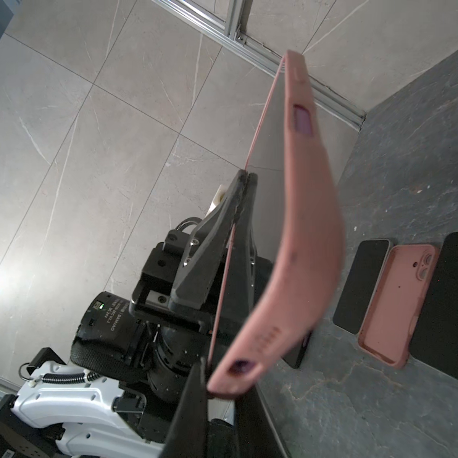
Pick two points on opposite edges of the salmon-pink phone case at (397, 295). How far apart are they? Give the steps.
Physical size ≈ 15.3 cm
Opposite edges: (379, 359), (413, 244)
Apparent size = √((413 - 379)² + (359 - 244)²) = 120 px
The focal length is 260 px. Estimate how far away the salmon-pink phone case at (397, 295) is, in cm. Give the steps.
Depth = focal length · physical size / apparent size = 260 · 15.3 / 120 = 33.1 cm
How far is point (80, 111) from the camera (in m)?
0.672
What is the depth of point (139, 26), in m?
0.693
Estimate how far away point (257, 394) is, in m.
0.076
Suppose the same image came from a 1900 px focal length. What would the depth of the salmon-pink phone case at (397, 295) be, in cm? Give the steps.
Depth = focal length · physical size / apparent size = 1900 · 15.3 / 120 = 242.2 cm
